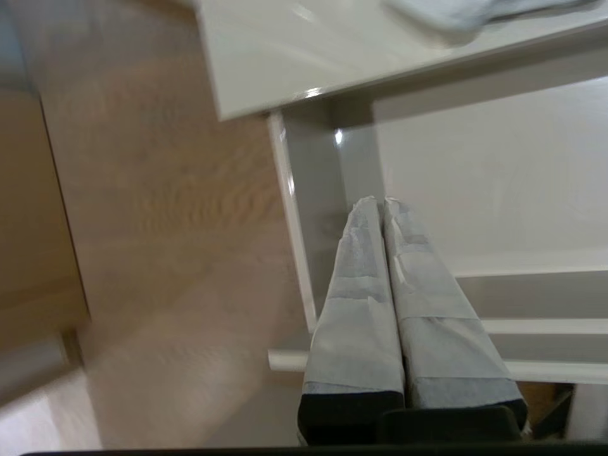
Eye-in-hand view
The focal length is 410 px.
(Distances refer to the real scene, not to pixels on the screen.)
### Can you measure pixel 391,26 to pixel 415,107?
They're about 0.21 m apart.

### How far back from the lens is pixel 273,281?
Maybe 1.22 m.

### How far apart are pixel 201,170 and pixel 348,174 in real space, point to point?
Around 0.76 m.

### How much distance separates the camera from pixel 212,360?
About 1.38 m.

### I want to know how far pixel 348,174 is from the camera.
0.63 m from the camera.

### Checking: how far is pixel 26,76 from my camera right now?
It's about 1.58 m away.

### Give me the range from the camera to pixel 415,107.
0.57 m.

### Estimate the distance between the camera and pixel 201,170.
I'd say 1.29 m.

